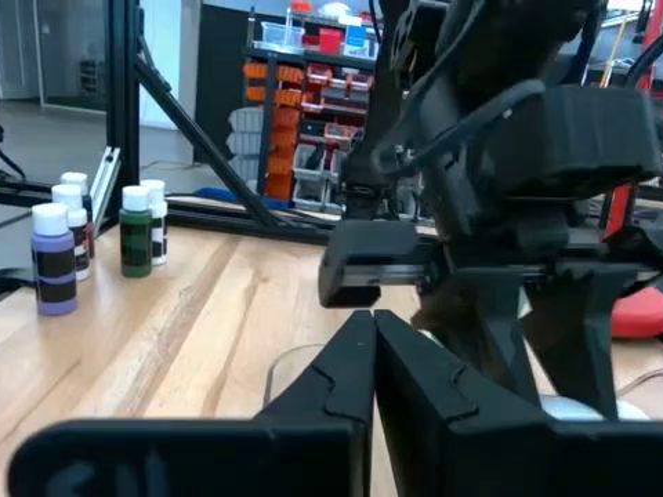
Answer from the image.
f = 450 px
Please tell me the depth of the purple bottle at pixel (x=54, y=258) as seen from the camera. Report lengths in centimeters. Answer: Estimated at 38.8 centimeters.
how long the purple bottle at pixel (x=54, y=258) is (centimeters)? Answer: Around 10.2 centimeters, longest side.
